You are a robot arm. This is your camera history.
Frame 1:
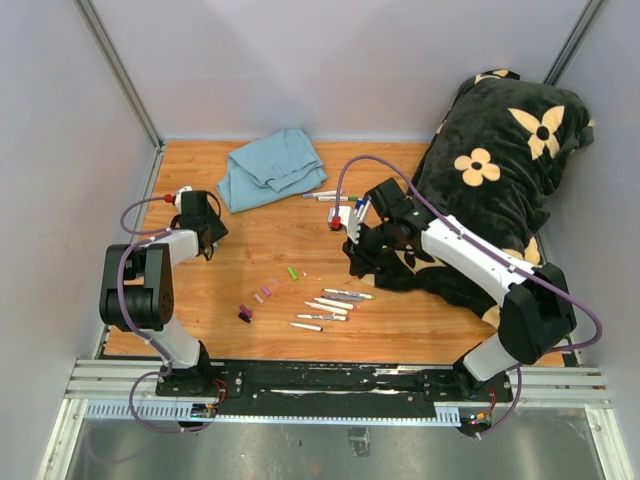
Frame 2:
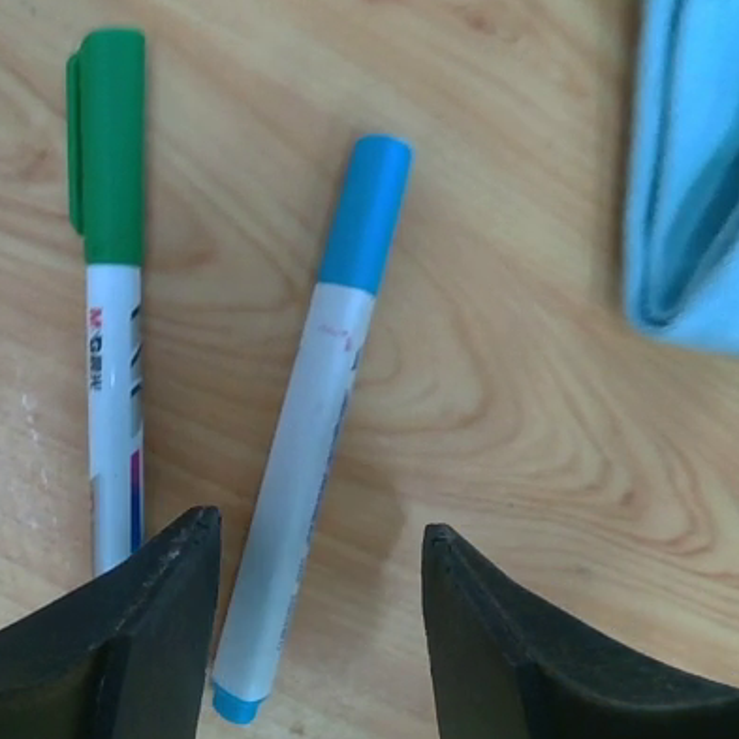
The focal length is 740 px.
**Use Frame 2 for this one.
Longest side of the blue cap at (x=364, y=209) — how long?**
About 3.0 centimetres

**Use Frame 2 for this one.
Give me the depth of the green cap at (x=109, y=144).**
About 13.3 centimetres

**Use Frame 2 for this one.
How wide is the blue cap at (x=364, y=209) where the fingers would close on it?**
About 1.2 centimetres

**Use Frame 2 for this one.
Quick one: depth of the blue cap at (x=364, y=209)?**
About 14.3 centimetres

